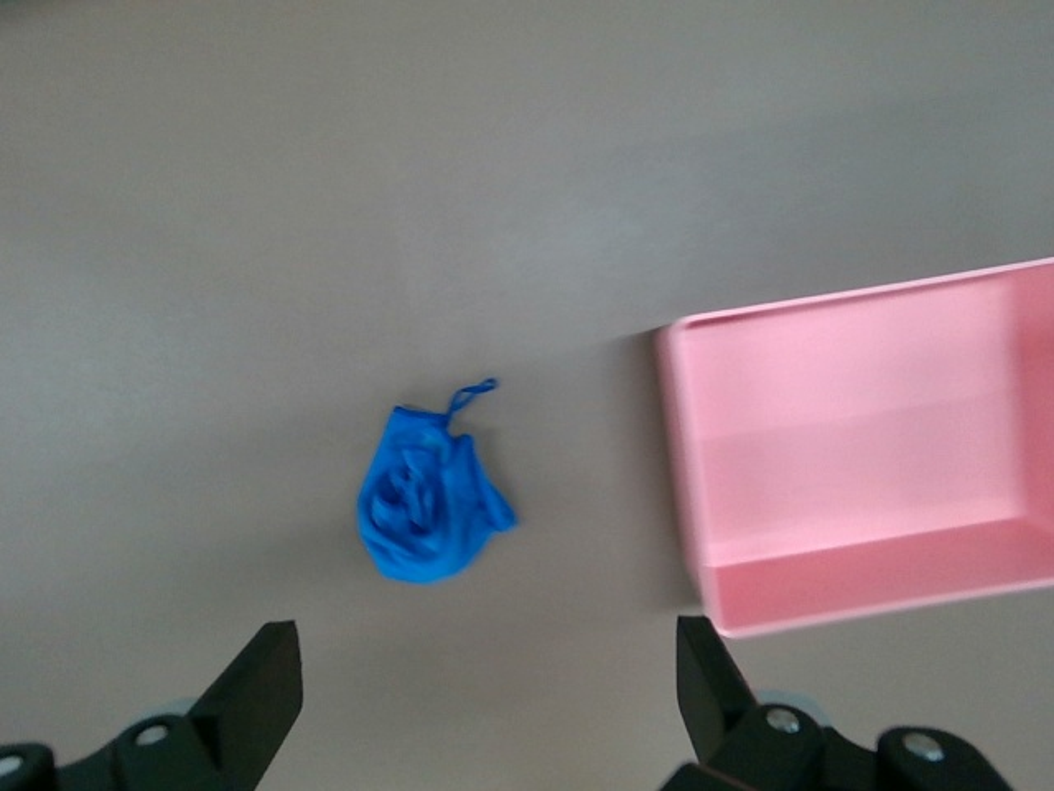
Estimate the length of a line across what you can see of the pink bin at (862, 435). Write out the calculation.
True span ≈ 25.6 cm
Edge pixels: (851, 292), (901, 609)
Span in pixels = √((901 - 851)² + (609 - 292)²) = 321 px
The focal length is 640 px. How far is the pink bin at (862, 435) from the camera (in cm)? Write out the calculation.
Distance = focal length · true span / span in pixels = 640 · 25.6 / 321 = 51.0 cm
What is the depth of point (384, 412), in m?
0.547
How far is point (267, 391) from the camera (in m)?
0.541
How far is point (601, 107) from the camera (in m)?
0.512
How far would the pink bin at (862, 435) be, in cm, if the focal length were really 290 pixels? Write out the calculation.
Distance = focal length · true span / span in pixels = 290 · 25.6 / 321 = 23.1 cm
